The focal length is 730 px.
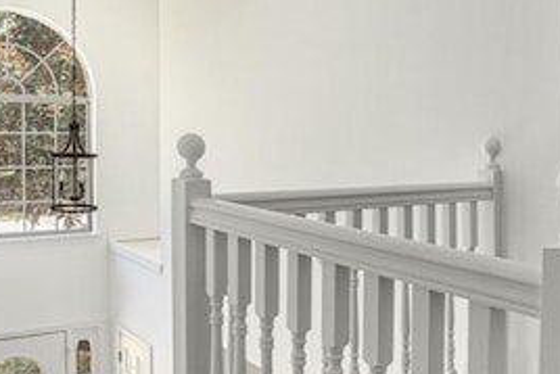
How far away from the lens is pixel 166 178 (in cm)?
547

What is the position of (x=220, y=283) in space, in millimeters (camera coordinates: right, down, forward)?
(-155, 246, 1907)

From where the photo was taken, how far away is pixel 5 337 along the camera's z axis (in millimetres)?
5742

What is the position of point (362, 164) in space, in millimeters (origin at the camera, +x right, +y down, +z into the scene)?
(393, -115, 3487)

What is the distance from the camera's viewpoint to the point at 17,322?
19.0ft

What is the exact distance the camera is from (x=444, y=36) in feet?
9.68

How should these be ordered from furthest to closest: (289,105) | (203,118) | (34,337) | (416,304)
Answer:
(34,337) > (203,118) > (289,105) > (416,304)

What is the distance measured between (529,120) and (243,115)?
86.2 inches

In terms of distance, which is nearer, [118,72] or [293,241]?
[293,241]

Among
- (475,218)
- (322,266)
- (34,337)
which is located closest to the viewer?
(322,266)

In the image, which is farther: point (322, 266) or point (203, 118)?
point (203, 118)

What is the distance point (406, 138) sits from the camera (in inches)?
126

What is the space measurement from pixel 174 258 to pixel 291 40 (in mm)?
2147

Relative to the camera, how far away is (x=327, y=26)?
3.66 m

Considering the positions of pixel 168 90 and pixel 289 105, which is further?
pixel 168 90

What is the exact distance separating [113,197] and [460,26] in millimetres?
4027

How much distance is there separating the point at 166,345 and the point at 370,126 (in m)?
2.69

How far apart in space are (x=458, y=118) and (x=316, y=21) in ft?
3.71

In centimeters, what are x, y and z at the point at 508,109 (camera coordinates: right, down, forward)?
(85, -29, 269)

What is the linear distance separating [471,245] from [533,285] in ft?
5.53

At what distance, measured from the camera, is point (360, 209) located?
244 cm

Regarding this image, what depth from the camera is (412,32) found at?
3.11 metres

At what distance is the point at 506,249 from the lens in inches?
107
